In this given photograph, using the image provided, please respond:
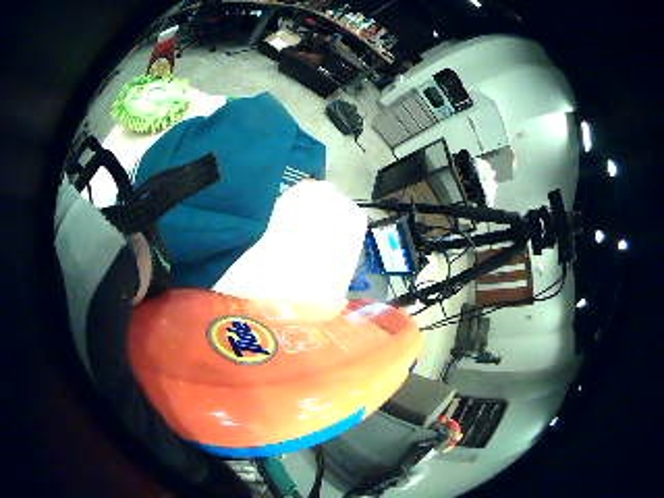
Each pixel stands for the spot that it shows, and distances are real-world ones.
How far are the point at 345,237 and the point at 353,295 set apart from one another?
126 millimetres

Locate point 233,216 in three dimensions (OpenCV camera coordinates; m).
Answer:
(-0.135, -0.030, 0.180)

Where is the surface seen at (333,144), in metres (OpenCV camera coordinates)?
(-0.032, -0.761, 1.122)

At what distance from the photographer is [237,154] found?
16.5 cm

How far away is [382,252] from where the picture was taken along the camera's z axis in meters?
0.352

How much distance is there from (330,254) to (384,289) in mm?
198

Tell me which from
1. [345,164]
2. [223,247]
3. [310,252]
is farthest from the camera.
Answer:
[345,164]

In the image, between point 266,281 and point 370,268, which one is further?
point 370,268

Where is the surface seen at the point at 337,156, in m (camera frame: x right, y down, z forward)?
(0.001, -0.647, 1.127)

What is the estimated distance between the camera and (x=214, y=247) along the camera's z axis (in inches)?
6.27

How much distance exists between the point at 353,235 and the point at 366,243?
1.69 inches

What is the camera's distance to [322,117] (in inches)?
43.51

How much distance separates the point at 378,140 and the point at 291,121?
1.679 m

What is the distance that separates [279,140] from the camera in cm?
19.7

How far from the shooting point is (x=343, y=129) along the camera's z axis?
118.3 centimetres

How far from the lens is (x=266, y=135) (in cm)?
18.6

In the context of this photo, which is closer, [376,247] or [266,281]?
[266,281]

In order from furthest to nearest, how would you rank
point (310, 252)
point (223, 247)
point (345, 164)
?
point (345, 164)
point (310, 252)
point (223, 247)

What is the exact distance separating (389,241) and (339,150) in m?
1.097

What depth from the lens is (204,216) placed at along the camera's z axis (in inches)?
6.04

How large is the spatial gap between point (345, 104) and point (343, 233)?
58.91 inches

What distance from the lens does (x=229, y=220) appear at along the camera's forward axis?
0.175 m

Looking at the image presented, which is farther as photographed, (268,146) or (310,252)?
(310,252)
